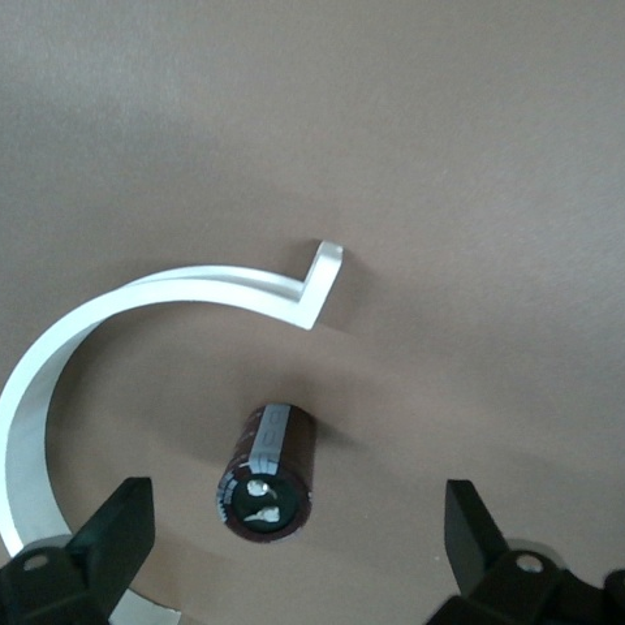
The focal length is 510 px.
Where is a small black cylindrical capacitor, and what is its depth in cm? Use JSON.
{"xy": [264, 491], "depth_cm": 15.1}
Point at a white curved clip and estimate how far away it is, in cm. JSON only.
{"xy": [27, 513], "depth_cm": 18.8}
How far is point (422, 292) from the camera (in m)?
0.182
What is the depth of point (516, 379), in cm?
18.9
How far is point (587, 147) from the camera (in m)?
0.170
